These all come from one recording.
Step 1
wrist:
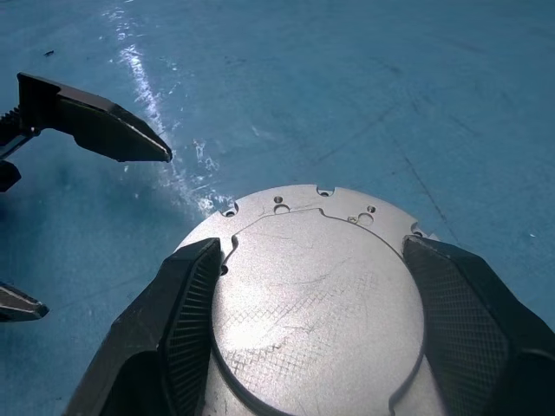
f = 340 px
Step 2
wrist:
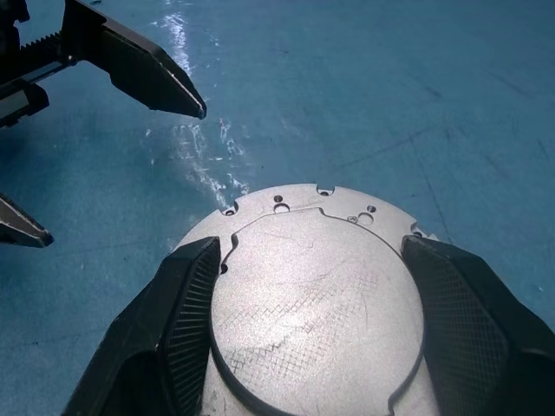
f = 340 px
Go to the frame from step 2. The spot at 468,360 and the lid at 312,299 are 3.7 cm apart.
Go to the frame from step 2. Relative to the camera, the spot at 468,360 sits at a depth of 6.9 cm.
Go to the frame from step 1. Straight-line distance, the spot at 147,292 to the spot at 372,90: 22.2 cm.
